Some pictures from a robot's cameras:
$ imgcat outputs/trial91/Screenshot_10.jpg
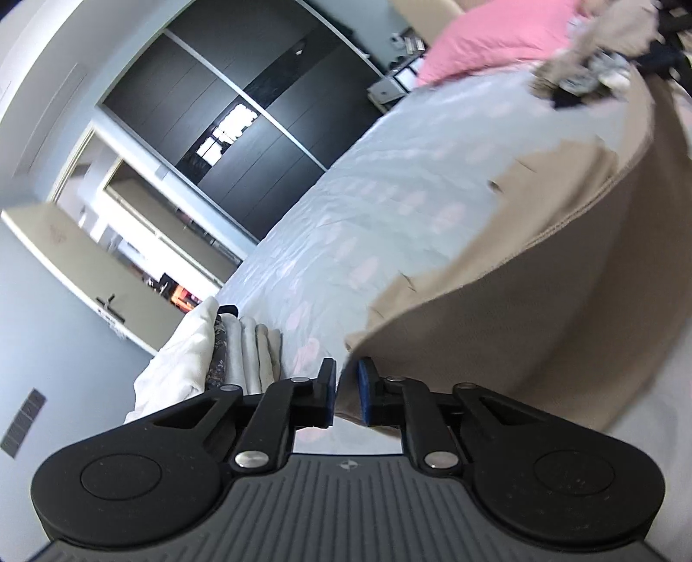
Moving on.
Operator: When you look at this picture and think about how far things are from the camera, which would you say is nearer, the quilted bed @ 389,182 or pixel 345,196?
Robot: quilted bed @ 389,182
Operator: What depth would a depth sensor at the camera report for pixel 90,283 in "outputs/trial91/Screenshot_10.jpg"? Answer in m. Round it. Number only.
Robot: 1.7
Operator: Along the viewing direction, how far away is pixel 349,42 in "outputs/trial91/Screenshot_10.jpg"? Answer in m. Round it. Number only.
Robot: 2.0
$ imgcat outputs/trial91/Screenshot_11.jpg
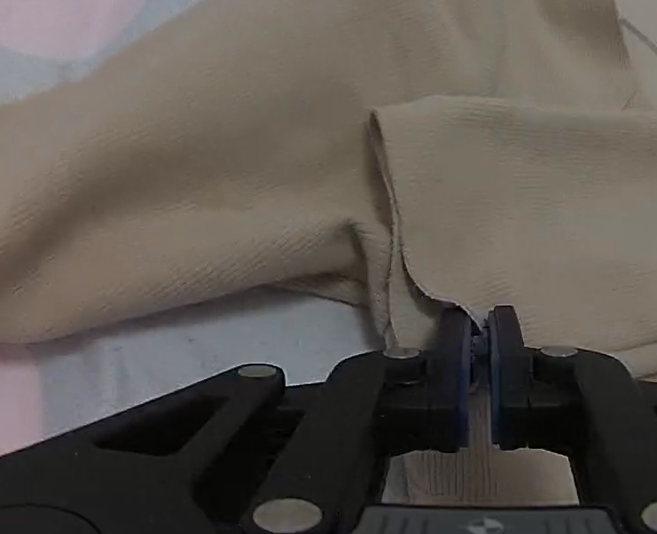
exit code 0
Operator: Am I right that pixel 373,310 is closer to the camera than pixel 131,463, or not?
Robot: no
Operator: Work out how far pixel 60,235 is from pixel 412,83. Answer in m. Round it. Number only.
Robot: 0.1
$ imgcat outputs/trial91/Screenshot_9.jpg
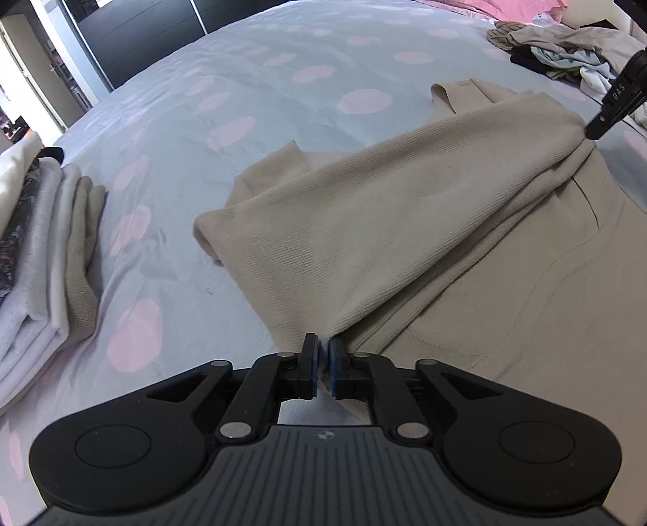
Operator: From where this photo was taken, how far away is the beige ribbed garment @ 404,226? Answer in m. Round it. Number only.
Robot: 0.2
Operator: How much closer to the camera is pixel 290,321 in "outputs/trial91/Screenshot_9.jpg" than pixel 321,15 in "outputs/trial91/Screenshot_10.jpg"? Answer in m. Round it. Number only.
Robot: 1.7
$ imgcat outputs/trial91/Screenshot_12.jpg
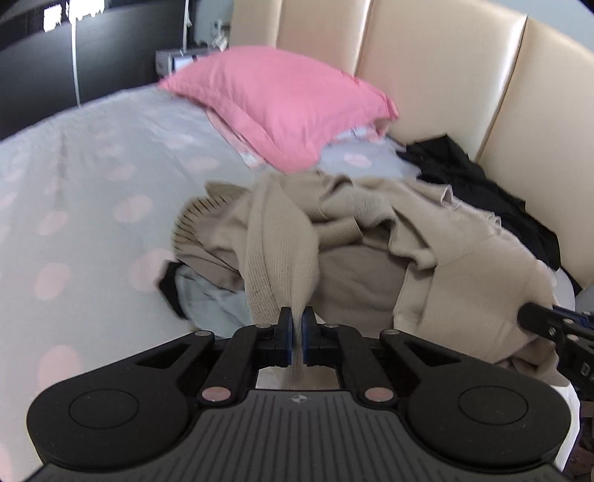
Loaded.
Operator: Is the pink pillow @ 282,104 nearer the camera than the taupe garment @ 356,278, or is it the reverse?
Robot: taupe garment
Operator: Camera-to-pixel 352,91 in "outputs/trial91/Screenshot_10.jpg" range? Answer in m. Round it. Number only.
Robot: 2.2
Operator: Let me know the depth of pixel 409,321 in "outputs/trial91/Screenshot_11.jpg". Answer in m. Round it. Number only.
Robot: 0.2
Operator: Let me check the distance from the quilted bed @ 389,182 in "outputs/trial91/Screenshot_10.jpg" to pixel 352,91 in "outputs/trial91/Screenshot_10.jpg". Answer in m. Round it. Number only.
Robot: 1.9
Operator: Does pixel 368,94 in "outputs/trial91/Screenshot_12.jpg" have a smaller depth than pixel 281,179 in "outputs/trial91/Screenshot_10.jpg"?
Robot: yes
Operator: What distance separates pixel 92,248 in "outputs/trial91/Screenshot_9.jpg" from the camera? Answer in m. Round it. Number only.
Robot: 0.3
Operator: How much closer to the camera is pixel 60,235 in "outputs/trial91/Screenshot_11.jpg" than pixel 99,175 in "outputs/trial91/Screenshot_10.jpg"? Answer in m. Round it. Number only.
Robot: 2.5
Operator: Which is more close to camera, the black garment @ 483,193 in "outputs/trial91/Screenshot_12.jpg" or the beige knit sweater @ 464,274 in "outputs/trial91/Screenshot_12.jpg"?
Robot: beige knit sweater
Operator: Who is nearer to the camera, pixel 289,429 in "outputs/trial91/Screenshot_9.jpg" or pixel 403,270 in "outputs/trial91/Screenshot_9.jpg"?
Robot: pixel 289,429 in "outputs/trial91/Screenshot_9.jpg"
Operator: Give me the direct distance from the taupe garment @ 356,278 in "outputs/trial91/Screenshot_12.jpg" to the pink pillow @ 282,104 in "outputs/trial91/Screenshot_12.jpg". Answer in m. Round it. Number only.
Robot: 0.5
